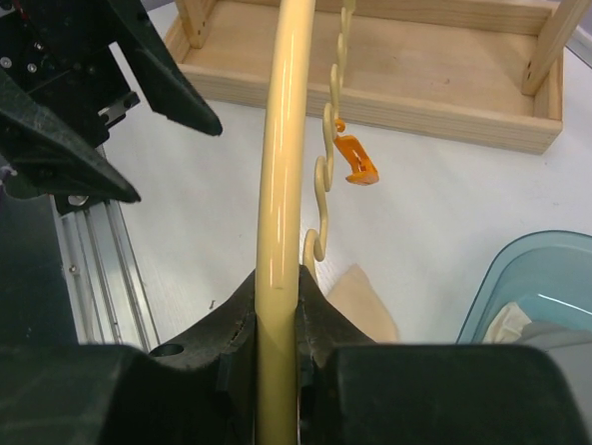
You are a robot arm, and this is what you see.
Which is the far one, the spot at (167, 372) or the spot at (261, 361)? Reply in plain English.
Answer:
The spot at (261, 361).
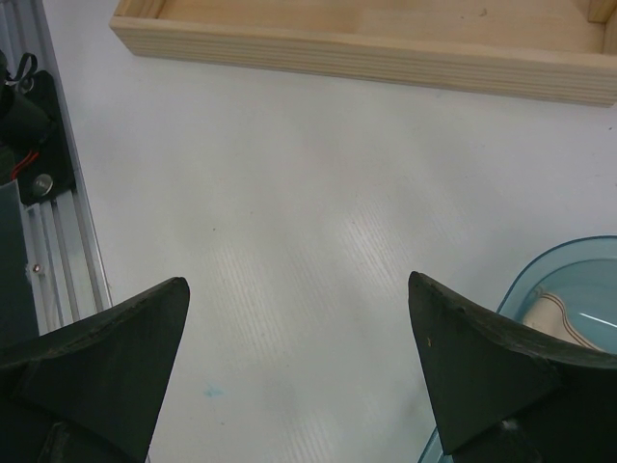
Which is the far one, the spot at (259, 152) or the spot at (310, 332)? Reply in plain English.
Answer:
The spot at (259, 152).
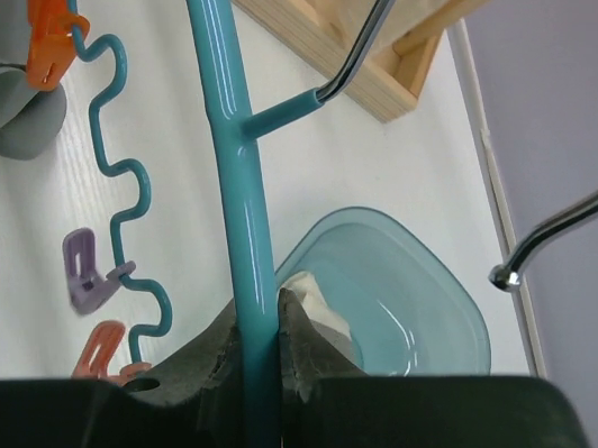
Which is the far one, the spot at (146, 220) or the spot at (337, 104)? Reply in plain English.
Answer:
The spot at (337, 104).
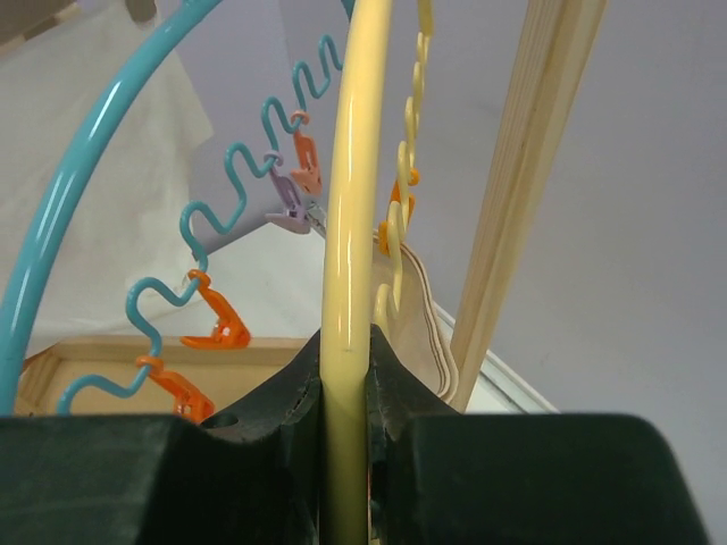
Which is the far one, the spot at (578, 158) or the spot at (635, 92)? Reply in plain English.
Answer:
The spot at (578, 158).
